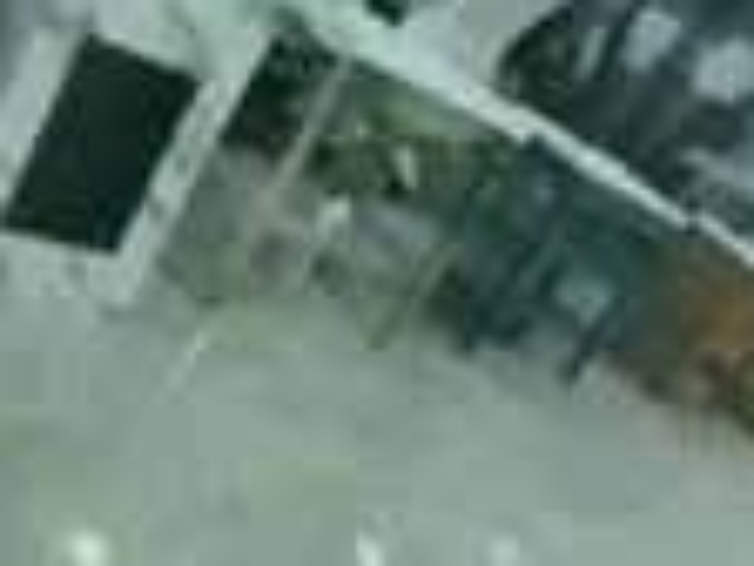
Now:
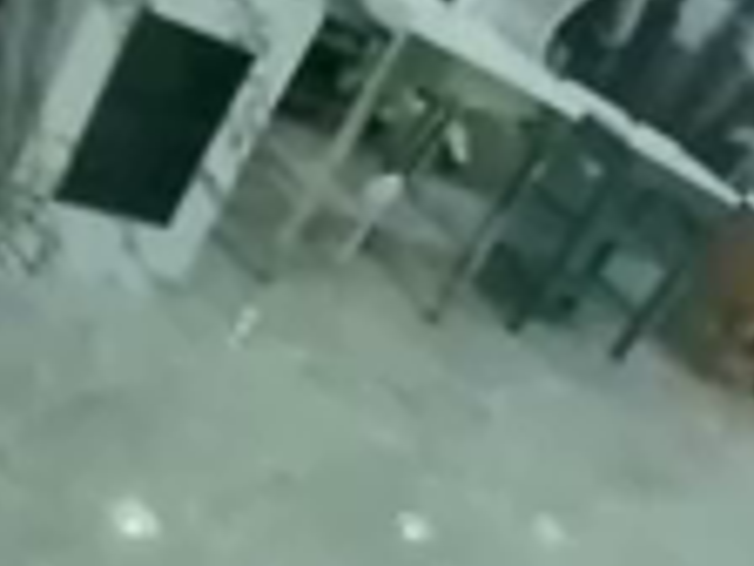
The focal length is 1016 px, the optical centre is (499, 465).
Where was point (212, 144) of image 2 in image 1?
[158, 171]
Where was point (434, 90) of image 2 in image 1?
[381, 116]
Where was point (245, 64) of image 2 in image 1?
[190, 90]
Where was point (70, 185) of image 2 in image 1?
[15, 213]
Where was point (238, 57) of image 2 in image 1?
[184, 84]
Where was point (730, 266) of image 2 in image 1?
[680, 286]
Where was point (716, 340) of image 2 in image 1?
[668, 360]
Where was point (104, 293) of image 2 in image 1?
[50, 321]
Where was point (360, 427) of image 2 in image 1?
[310, 452]
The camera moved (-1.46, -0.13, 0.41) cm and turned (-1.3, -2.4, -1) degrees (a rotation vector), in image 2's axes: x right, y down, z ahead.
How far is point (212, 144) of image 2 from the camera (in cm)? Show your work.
Match in image 1: (158, 171)
Lens distortion: too large to triangulate
Depth by eye: about 200.2 cm
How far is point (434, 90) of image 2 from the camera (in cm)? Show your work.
Match in image 1: (381, 116)
Lens distortion: too large to triangulate
Depth by eye: about 283.1 cm
